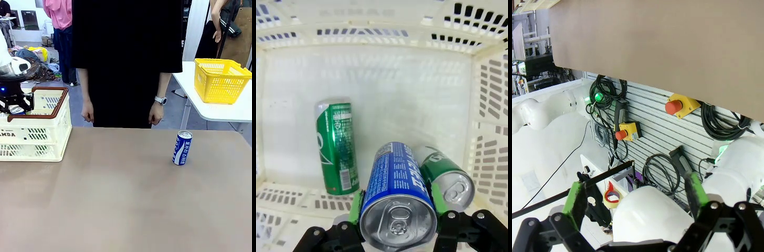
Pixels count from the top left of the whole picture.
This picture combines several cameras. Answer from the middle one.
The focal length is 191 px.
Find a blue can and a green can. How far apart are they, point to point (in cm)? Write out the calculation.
Blue can: at (399, 189), depth ~ 10.5 cm
Green can: at (336, 150), depth ~ 24.1 cm
Gap across the image ~ 7.7 cm
Depth gap = 24.1 - 10.5 = 13.6 cm
Straight-line distance = sqrt(gap across the image**2 + depth gap**2) = sqrt(7.7**2 + 13.6**2) = 15.6 cm
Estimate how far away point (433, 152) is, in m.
0.242
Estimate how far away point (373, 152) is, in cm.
29.6
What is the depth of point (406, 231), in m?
0.100
